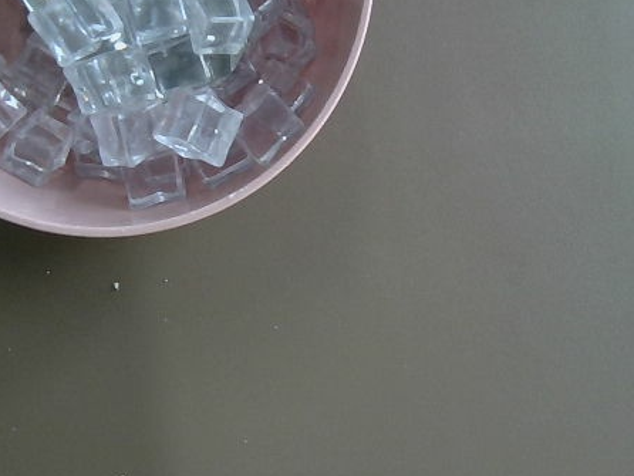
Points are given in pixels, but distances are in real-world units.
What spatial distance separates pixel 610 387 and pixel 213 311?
8.43 inches

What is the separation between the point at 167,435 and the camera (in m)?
0.34

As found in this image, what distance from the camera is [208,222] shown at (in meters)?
0.34

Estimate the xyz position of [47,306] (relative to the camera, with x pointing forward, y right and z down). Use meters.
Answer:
(0.332, -0.138, 0.035)

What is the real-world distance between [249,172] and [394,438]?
0.570 feet

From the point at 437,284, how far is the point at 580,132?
0.360 feet

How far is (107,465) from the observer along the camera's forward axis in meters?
0.34

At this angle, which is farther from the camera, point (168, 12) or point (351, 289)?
point (351, 289)

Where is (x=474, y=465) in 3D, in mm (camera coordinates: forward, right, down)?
(351, 83, 121)

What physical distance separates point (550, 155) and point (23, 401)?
302mm

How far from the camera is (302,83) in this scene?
274 mm

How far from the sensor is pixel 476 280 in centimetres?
34.8

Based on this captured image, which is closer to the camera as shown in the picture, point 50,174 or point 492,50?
point 50,174

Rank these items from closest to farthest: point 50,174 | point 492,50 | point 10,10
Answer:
1. point 50,174
2. point 10,10
3. point 492,50

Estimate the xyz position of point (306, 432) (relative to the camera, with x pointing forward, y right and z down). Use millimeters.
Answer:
(344, -6, 102)

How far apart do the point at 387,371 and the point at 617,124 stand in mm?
177

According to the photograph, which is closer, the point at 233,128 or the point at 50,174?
the point at 233,128

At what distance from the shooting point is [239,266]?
33.9 centimetres

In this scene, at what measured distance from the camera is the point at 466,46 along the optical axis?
0.34 m

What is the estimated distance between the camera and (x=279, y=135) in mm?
259

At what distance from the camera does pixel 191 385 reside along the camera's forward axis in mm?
339

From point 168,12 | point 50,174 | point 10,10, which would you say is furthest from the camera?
point 10,10

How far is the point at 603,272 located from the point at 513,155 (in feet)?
0.26
